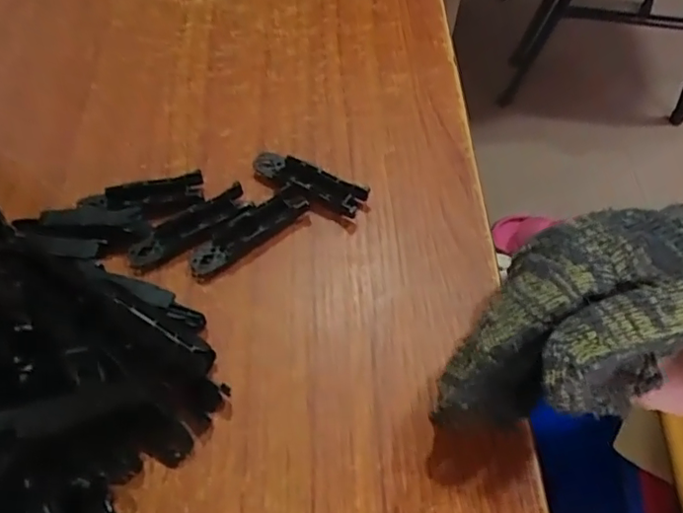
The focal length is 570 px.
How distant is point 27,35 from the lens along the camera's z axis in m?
0.388

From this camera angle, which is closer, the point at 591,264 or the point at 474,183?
the point at 591,264

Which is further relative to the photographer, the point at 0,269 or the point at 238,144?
the point at 238,144

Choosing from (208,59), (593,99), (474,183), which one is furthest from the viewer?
(593,99)

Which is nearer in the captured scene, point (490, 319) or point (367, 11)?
point (490, 319)

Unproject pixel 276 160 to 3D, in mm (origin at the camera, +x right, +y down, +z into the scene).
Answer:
(-35, -53, 310)

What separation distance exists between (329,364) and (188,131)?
16.4 centimetres

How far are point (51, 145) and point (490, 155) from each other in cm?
90.3

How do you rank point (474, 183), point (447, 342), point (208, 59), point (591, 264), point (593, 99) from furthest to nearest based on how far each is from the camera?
point (593, 99) > point (208, 59) > point (474, 183) > point (447, 342) > point (591, 264)

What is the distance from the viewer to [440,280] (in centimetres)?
28.0

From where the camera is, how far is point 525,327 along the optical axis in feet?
0.697

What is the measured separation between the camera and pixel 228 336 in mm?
265

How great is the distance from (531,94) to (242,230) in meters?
1.078

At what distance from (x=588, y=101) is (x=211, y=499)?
4.105 feet

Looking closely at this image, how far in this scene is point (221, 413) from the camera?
0.246 meters

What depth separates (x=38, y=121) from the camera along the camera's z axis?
34.1 cm

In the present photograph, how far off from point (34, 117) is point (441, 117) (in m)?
0.244

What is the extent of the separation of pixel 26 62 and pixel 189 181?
16.7 cm

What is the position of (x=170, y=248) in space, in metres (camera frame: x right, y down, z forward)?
(-0.086, -0.004, 0.286)

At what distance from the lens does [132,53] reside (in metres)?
0.370

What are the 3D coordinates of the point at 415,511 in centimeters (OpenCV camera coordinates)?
(2.9, 10.1, 22.6)

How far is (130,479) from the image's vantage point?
9.18 inches

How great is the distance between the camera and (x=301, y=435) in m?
0.242
